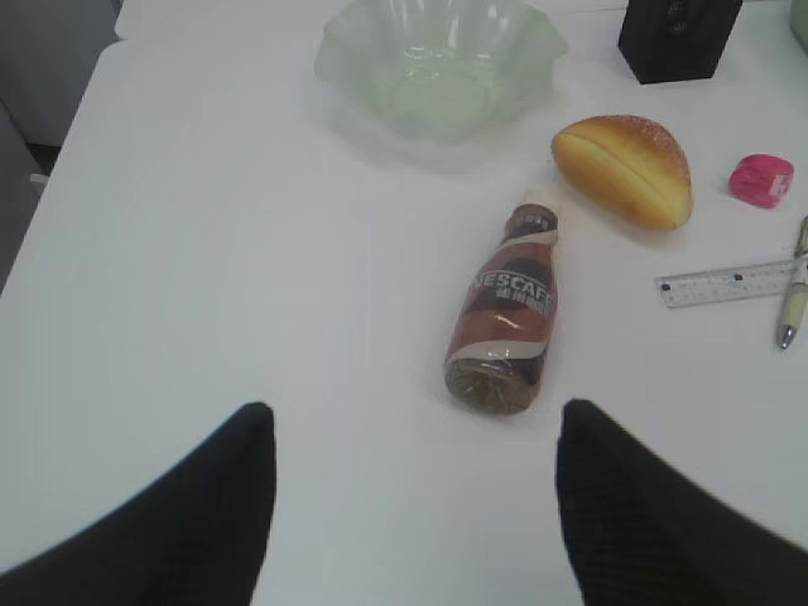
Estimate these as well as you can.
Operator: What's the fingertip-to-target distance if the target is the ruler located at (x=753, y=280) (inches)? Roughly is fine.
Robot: 16 in
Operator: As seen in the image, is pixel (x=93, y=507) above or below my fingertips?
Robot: below
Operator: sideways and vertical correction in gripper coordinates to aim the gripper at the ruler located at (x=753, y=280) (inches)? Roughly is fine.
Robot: right: 10 in; down: 3 in
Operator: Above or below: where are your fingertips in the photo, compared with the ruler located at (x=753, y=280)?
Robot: below
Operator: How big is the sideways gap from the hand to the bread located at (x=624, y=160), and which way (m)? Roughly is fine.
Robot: right: 0.15 m
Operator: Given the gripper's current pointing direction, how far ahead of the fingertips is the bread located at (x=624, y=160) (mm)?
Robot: 351 mm
